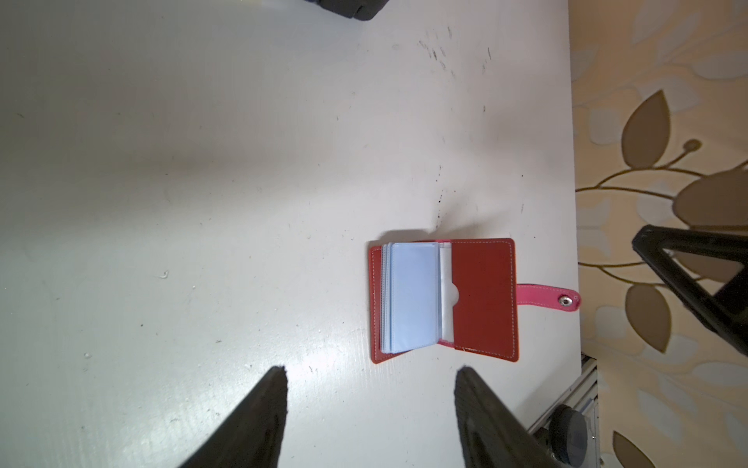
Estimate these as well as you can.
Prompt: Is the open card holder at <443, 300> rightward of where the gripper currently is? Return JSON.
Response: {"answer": true}

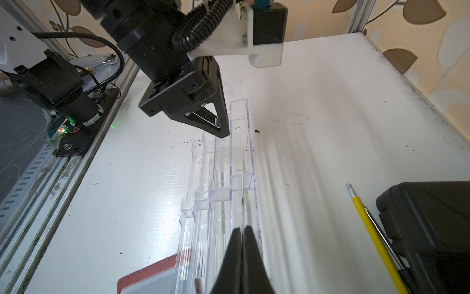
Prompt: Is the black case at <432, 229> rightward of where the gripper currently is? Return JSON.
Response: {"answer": true}

